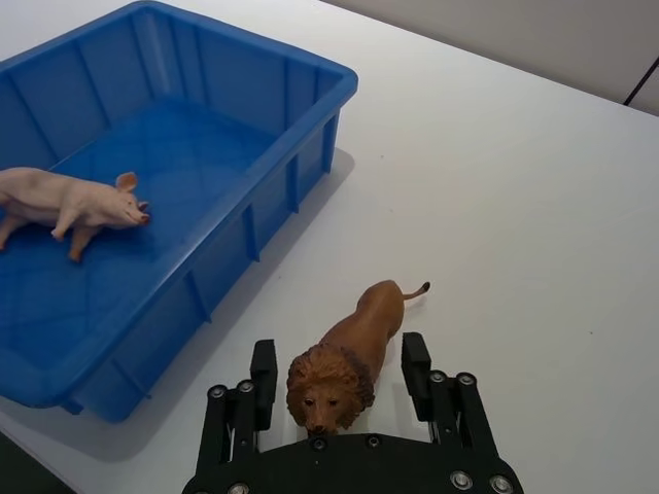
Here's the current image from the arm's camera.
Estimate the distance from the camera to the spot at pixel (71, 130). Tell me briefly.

That's 27.2 cm.

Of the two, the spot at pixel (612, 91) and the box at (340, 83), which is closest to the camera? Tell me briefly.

The closer one is the box at (340, 83).

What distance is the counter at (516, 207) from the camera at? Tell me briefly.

It's roughly 29.7 cm from the lens.

